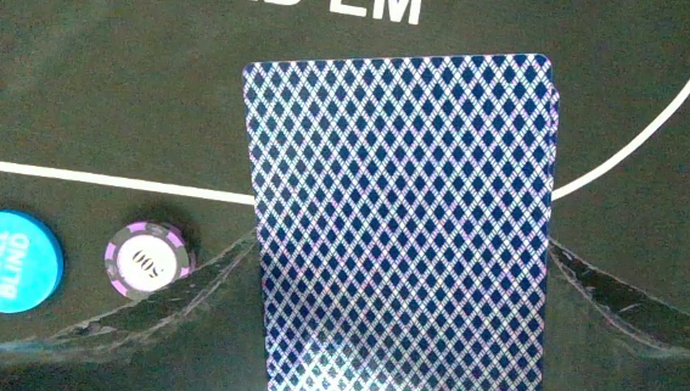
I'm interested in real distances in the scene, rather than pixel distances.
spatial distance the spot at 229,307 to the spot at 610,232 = 0.216 m.
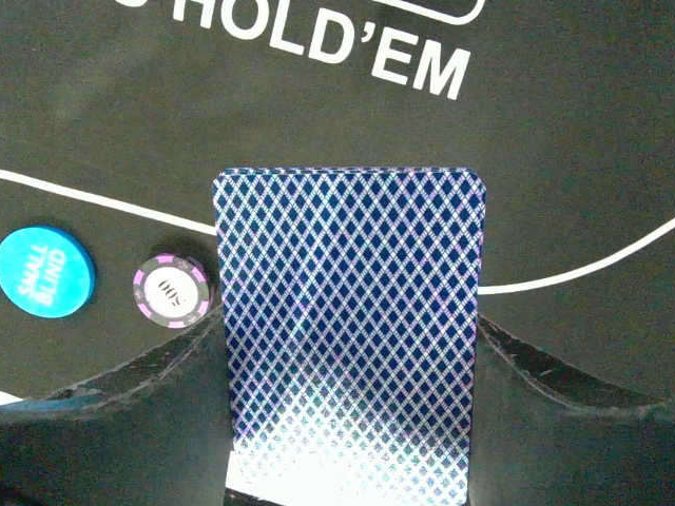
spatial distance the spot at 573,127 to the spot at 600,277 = 0.080 m.
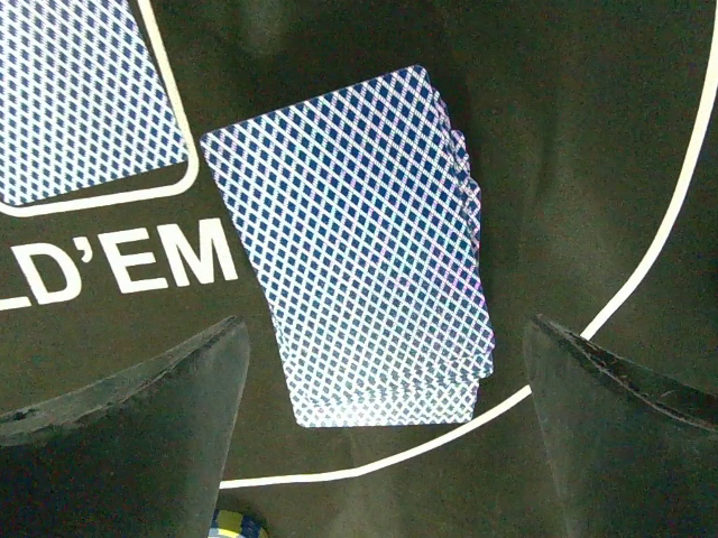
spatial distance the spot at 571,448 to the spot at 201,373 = 0.087 m.
